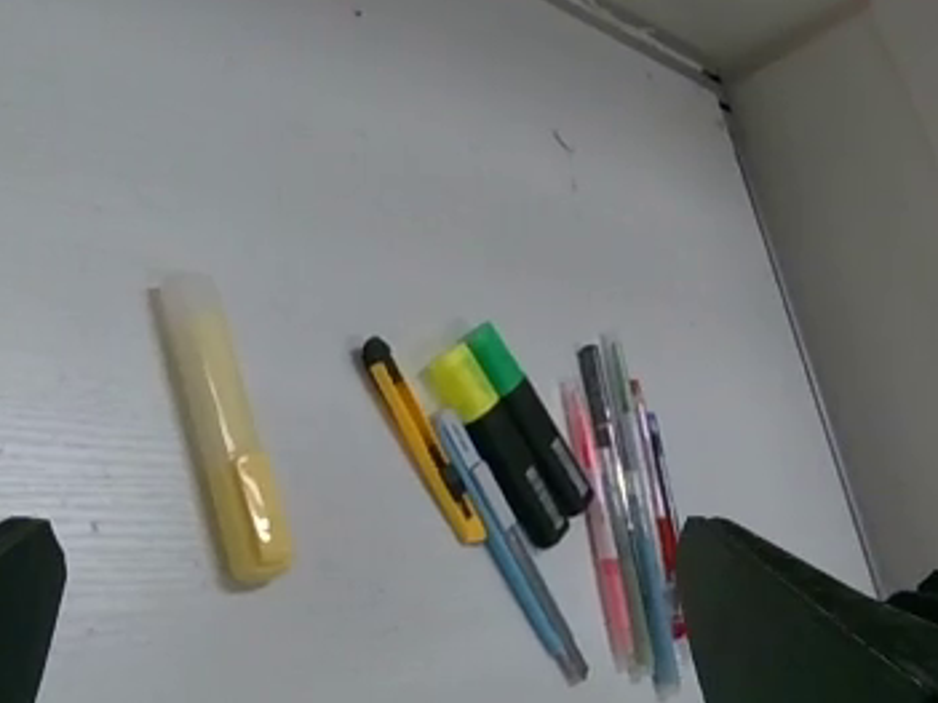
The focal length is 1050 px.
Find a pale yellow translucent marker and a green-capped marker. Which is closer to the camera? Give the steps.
Pale yellow translucent marker: at (252, 530), depth: about 37.2 cm
Green-capped marker: at (554, 463), depth: about 51.3 cm
Depths: 37.2 < 51.3
Closer to the camera: pale yellow translucent marker
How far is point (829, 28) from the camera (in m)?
0.879
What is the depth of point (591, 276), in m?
0.624
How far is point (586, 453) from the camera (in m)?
0.550
